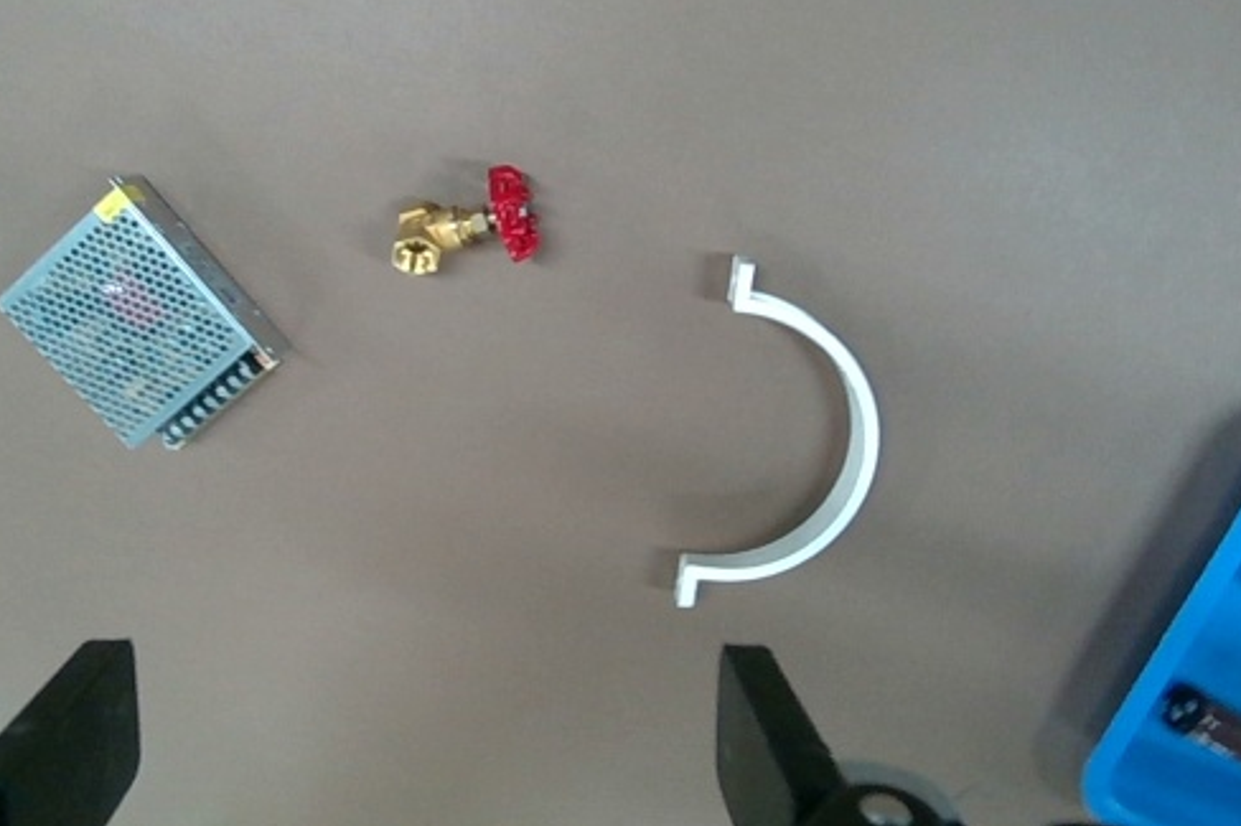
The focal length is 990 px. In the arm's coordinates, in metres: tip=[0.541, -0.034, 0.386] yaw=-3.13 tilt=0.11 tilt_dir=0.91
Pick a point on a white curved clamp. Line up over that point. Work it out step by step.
White curved clamp: pixel (781, 555)
Going straight down, the gripper lands at: (521, 312)
Offset right in the image ≈ 0.144 m
Offset up in the image ≈ -0.137 m
Image right, in the arm's axes = (cos(yaw), sin(yaw)) = (cos(-3.13), sin(-3.13)) = (-1.000, -0.012)
Image up, in the arm's axes = (-sin(yaw), cos(yaw)) = (0.012, -1.000)
Move = offset right · image right + offset up · image up = 0.144 · (-1.000, -0.012) + (-0.137) · (0.012, -1.000) = (-0.146, 0.135) m
Target = tip + move = (0.541, -0.034) + (-0.146, 0.135) = (0.395, 0.101) m
Length of the move = √((-0.146)² + 0.135²) = 0.199 m
Lined up before the move (within 0.02 m)? 0.199 ≥ 0.02, so no
